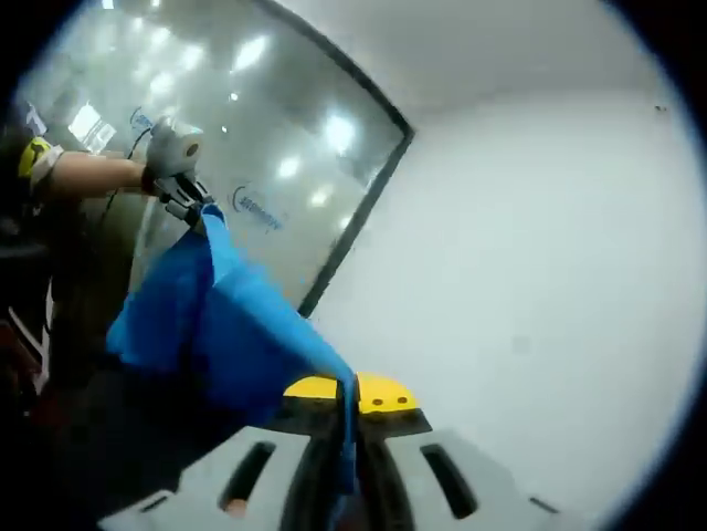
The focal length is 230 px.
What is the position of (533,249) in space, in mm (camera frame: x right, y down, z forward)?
(502, -42, 503)

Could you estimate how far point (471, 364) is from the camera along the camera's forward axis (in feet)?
1.588

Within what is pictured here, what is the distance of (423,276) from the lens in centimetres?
74.9

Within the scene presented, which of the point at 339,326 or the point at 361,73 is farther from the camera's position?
the point at 361,73

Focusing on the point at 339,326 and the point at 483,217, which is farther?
the point at 339,326

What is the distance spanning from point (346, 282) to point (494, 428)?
801 mm

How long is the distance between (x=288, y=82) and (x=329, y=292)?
42.34 inches

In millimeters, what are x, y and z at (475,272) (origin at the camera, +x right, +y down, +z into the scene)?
(361, 23, 614)

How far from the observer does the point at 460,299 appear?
0.609 m

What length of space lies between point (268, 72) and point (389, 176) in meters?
0.888

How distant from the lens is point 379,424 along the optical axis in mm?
65

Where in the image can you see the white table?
(554, 278)

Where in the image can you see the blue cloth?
(221,321)

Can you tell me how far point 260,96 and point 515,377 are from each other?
1.369 m

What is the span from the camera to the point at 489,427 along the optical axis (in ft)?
1.171

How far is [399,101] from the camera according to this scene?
1223 millimetres

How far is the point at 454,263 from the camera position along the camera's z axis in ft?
2.244

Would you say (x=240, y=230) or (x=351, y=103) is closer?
(x=240, y=230)

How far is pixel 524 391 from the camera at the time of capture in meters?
0.351
